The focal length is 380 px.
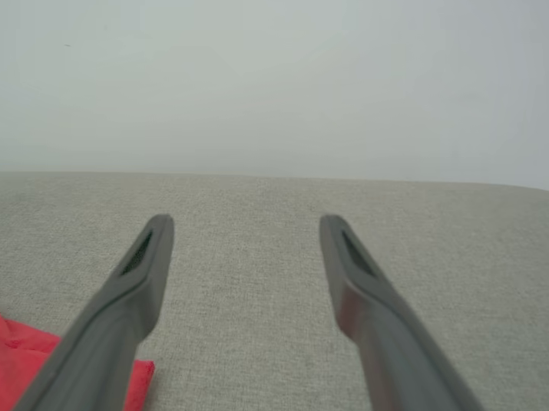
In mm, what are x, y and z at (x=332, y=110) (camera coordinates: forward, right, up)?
(626, 94, 157)

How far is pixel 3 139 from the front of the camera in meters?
0.706

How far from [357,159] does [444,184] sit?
0.195 metres

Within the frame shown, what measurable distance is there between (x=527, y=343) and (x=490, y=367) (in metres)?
0.043

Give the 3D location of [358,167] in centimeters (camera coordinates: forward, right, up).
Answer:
(67.7, 14.7, 6.7)

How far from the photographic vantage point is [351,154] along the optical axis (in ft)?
2.179

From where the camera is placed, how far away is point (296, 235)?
1.259 feet

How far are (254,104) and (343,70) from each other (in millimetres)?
150

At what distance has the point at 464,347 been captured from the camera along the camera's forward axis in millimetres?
278

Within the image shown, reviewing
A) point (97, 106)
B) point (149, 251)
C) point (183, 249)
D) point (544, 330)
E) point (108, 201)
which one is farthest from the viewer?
point (97, 106)

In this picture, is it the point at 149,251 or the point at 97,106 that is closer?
the point at 149,251

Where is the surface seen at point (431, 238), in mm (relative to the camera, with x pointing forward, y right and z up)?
(386, 154, -33)

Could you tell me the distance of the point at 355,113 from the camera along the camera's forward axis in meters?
0.627

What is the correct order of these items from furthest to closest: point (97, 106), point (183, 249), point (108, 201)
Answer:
point (97, 106), point (108, 201), point (183, 249)

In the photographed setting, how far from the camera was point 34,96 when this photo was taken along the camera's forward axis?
0.651 metres

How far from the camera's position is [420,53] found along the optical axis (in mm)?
572

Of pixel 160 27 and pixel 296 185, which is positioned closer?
pixel 296 185

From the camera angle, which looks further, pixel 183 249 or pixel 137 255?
pixel 183 249

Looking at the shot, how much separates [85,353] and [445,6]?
0.625 meters

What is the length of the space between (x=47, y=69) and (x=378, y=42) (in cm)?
55.1

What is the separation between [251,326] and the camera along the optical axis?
284mm

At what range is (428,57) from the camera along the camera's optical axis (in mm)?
575
